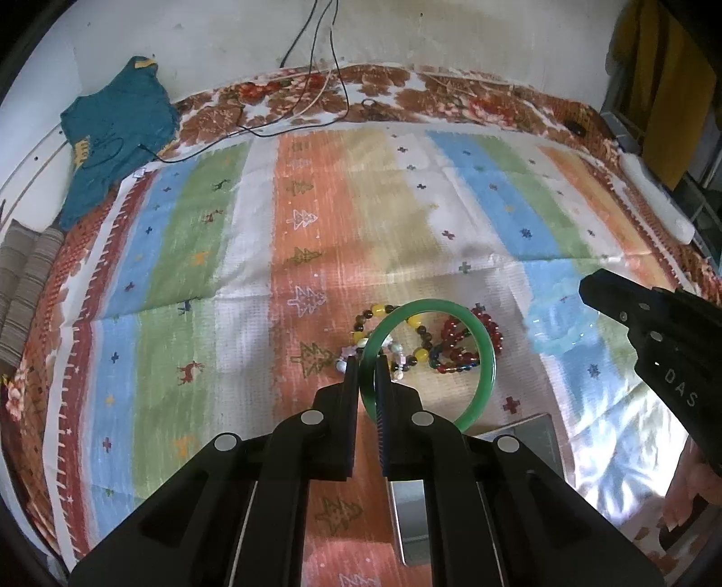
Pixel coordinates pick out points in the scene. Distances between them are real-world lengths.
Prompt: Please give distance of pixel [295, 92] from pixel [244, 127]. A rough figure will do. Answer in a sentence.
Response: My estimate is 8 in.

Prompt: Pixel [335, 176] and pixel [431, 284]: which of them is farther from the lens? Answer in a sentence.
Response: It would be pixel [335, 176].

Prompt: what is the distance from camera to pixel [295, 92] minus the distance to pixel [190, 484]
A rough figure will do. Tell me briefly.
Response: Estimated 22 in.

